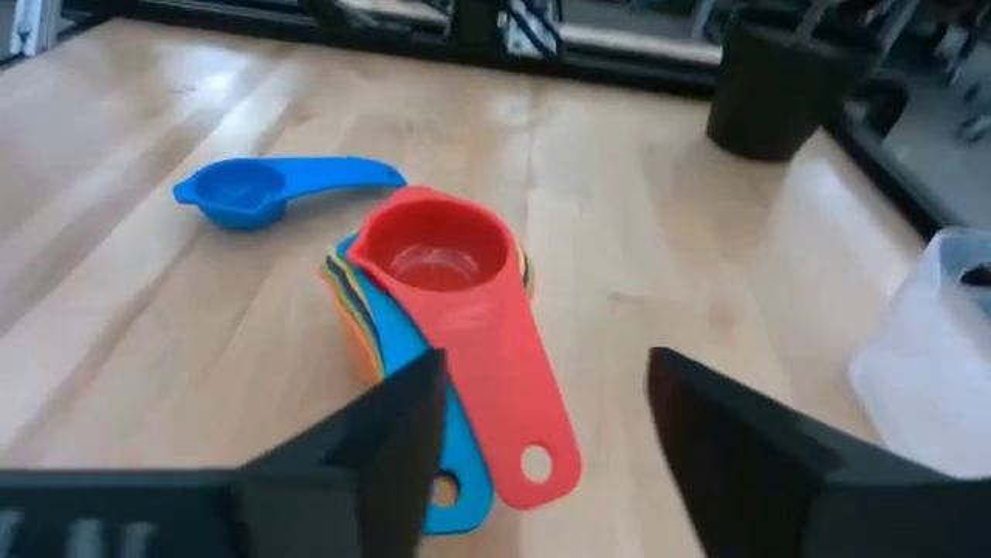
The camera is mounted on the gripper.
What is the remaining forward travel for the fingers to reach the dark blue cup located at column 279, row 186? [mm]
196 millimetres.
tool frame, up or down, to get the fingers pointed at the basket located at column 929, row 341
Down.
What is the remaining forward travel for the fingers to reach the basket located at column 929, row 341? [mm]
102 millimetres.
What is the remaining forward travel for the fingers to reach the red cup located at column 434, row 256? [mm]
102 millimetres.
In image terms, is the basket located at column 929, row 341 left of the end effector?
No.
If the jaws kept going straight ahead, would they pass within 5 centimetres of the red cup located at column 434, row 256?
Yes.
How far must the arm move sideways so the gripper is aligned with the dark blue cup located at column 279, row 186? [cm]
13.7 centimetres to the left.
